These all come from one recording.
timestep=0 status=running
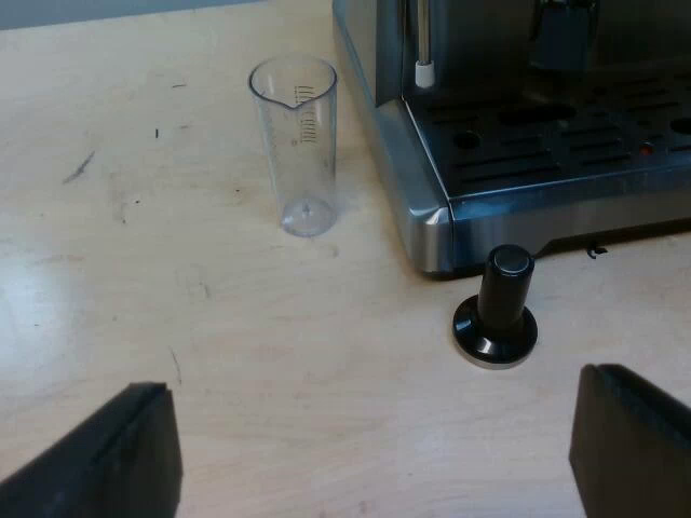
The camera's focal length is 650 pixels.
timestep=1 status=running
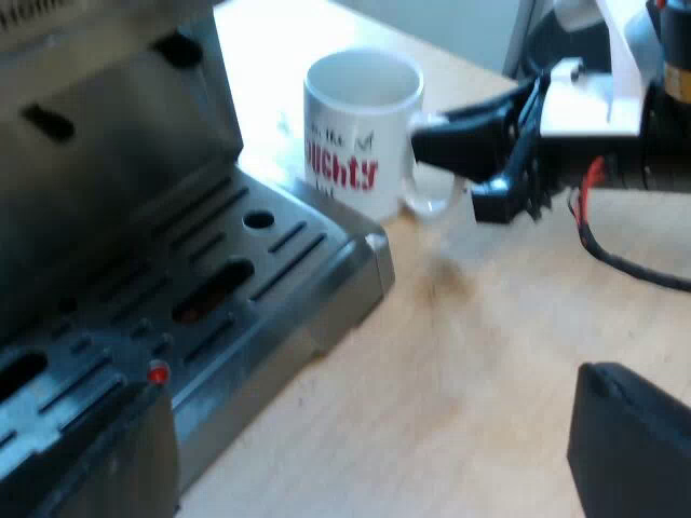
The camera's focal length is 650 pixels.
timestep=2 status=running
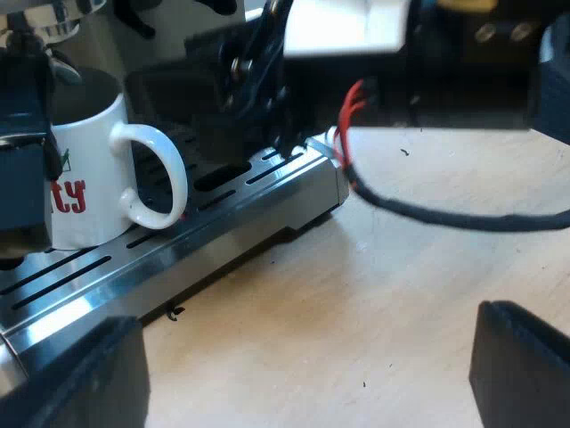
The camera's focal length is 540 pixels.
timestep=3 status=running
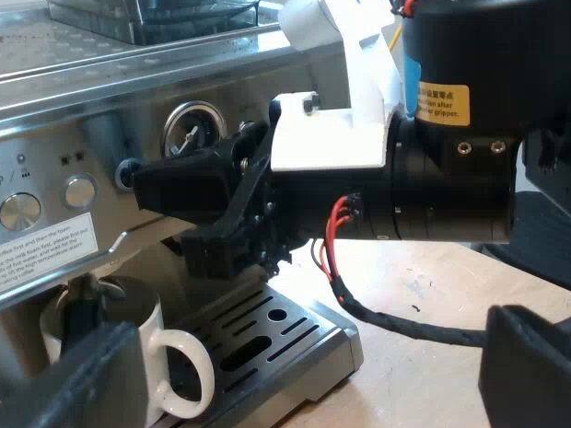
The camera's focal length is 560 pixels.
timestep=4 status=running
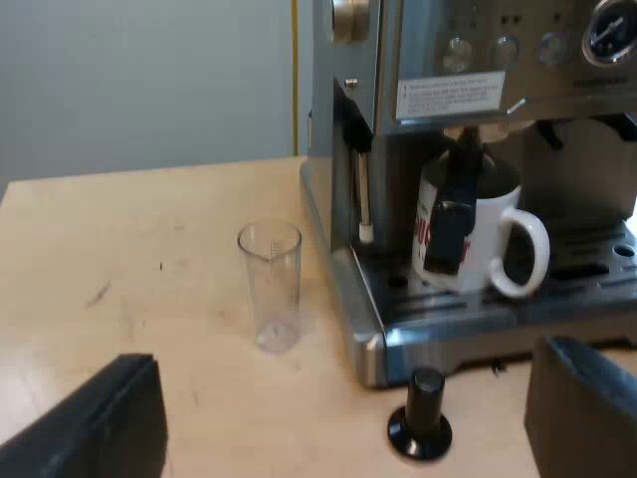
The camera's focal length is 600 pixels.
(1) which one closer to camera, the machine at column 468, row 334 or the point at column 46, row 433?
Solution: The point at column 46, row 433
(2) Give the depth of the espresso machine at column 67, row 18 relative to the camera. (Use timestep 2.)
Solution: 10.5 inches
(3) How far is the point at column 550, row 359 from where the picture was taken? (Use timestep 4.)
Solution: 4.2 inches
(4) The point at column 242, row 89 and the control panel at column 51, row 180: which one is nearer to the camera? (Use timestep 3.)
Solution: The control panel at column 51, row 180
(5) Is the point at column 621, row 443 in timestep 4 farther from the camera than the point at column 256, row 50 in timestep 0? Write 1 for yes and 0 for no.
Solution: 0
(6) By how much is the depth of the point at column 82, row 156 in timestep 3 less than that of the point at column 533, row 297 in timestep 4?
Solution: 9.1 inches
